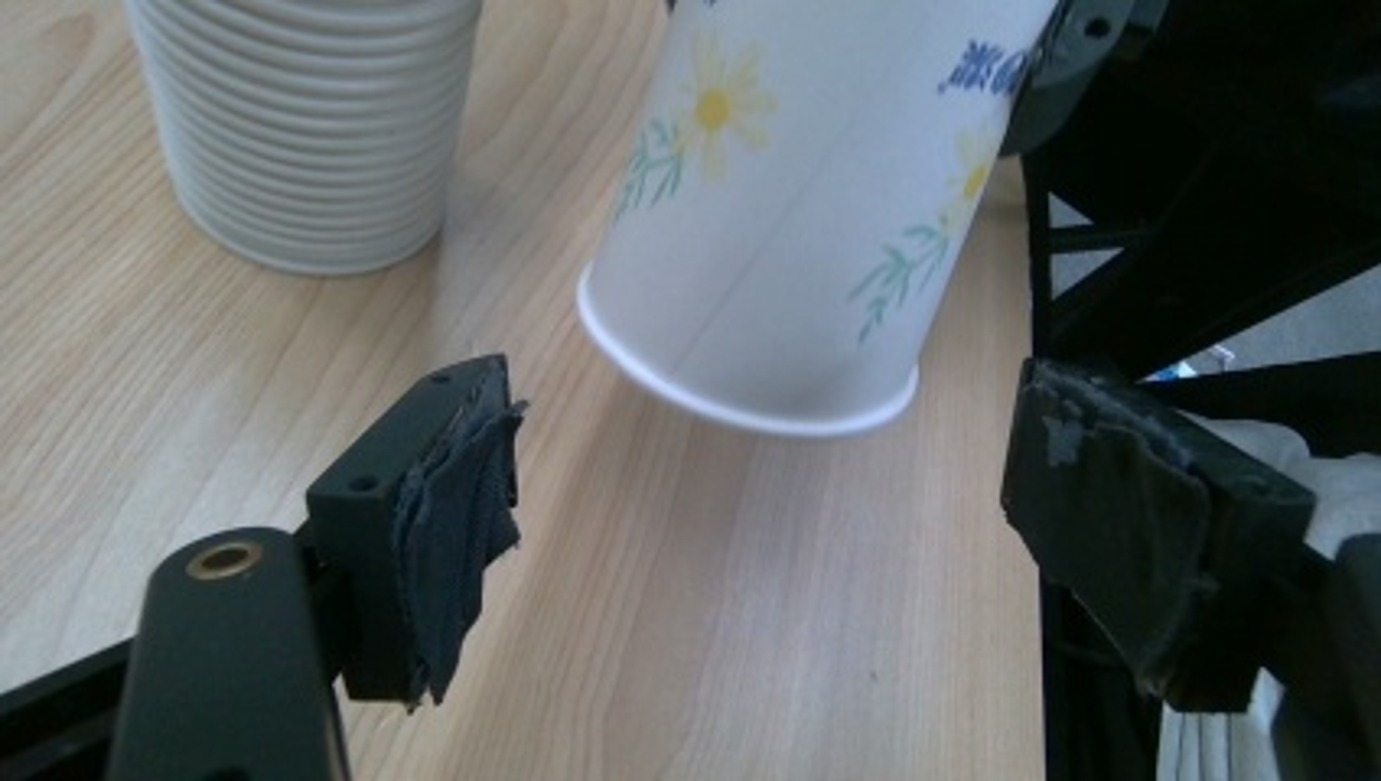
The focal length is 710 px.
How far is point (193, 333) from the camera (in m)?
0.176
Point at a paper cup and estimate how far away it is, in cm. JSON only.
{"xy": [822, 128], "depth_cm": 9.5}
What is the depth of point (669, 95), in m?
0.105
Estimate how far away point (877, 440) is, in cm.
25.0
